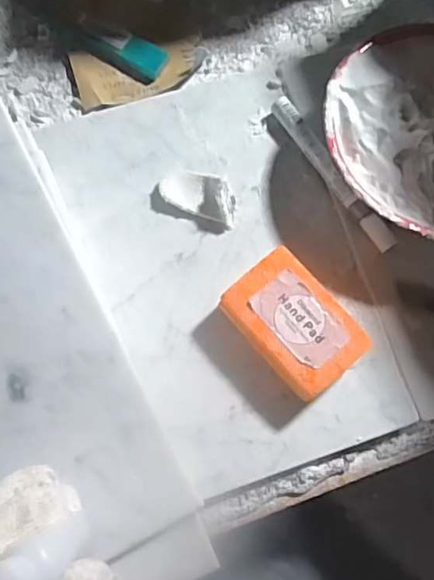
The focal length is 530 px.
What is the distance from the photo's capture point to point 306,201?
16.24 inches

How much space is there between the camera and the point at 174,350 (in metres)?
0.375

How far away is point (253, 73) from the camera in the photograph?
0.451 meters

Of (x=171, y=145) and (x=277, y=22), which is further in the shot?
(x=277, y=22)

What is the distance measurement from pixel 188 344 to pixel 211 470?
8.7 centimetres

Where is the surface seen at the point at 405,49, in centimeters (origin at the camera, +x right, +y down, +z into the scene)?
(13.8, -17.6, 40.1)

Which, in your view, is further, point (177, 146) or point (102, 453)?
point (177, 146)

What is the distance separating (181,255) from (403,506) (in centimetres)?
96.5

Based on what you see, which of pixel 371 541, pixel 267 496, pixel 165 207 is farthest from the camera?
pixel 371 541

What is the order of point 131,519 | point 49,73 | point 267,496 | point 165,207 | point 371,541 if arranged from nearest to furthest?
point 131,519 → point 267,496 → point 165,207 → point 49,73 → point 371,541

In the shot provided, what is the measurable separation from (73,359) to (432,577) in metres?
1.082

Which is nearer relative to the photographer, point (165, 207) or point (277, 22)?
point (165, 207)

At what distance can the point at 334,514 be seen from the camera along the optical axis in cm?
109.9

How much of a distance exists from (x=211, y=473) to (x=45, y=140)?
282 millimetres

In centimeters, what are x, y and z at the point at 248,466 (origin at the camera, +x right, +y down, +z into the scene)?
(2.1, 12.0, 35.8)

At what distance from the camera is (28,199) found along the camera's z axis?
329mm

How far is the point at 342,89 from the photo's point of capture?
38.7 centimetres

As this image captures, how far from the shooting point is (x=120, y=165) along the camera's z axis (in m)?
0.415

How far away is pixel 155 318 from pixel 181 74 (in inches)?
8.29

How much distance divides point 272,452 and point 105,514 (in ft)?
0.422

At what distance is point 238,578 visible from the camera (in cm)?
42.8

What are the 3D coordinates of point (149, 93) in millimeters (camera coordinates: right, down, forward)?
(-56, -162, 443)

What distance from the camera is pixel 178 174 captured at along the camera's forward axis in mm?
408
